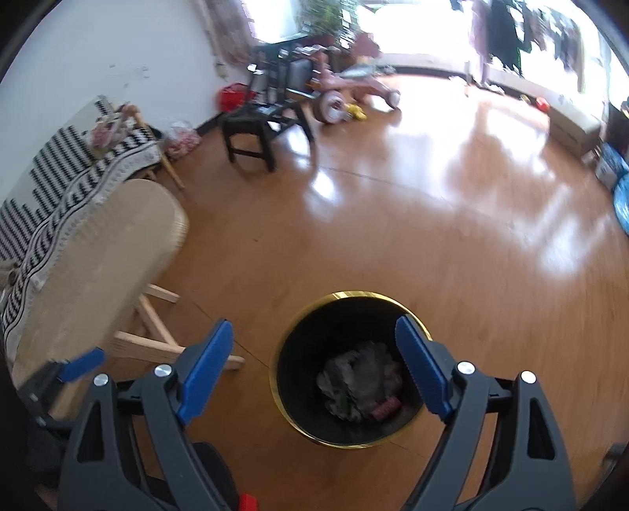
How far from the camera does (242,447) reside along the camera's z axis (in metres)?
0.462

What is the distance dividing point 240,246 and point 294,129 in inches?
38.54

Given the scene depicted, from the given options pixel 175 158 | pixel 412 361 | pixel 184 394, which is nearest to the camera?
pixel 184 394

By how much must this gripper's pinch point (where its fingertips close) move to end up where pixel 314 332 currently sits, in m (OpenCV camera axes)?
(-0.004, 0.103, 0.303)

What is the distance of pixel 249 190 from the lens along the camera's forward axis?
109.3cm

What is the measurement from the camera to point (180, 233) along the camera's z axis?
0.299 meters

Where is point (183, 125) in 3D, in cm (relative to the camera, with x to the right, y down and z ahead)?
(-114.4, -113.7, 163.2)

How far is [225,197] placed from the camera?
1.110m

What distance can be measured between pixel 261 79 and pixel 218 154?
1278 millimetres

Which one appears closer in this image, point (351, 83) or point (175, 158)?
point (351, 83)

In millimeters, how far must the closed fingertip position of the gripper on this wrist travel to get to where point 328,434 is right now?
311

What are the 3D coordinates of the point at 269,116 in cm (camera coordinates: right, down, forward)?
(-22.3, -66.9, 99.6)

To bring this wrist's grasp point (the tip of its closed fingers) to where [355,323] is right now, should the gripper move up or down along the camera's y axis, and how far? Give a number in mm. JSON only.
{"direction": "down", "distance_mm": 95}

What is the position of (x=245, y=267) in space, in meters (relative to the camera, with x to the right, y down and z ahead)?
(-0.243, 0.035, 0.813)

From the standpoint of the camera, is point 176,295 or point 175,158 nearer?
point 176,295

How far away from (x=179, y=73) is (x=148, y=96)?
0.362 m

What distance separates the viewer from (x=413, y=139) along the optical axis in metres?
1.110

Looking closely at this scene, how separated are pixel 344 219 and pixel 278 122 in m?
0.671

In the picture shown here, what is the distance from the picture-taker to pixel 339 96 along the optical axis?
1254 mm

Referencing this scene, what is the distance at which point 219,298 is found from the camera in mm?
756

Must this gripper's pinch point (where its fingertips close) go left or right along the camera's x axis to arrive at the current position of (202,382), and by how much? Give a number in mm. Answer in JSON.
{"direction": "left", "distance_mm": 44}

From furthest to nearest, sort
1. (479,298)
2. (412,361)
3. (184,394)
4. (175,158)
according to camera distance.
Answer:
(175,158) → (479,298) → (412,361) → (184,394)

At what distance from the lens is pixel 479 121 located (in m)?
1.180

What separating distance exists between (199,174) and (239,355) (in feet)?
3.971

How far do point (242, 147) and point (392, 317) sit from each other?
140.9 centimetres

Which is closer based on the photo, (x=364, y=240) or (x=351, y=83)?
(x=364, y=240)

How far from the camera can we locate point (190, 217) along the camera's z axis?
3.549ft
